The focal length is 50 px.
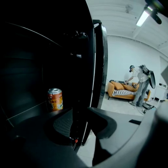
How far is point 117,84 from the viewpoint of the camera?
1.607 metres

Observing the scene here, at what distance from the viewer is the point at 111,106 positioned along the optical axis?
128.2 centimetres

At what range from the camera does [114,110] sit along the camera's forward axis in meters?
1.125

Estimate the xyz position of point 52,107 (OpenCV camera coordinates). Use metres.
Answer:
(-0.133, 0.104, 0.176)

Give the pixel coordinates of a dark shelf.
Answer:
(28, 112)

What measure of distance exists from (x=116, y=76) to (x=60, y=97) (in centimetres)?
229.4

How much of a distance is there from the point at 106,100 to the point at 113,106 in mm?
321

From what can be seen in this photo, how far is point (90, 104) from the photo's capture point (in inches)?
8.75

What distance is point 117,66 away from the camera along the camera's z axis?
71.96 inches

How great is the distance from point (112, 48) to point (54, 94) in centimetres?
262.1

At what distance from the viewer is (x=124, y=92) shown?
4.593 feet

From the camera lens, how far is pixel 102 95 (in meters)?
0.224

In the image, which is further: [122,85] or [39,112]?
[122,85]

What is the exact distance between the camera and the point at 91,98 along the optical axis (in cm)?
21.7

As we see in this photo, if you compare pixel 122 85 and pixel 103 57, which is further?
pixel 122 85

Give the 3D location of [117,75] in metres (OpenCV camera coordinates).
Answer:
(1.435, -0.334, 1.896)

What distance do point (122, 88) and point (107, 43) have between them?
1869 mm

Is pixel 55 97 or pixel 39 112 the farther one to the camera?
pixel 39 112
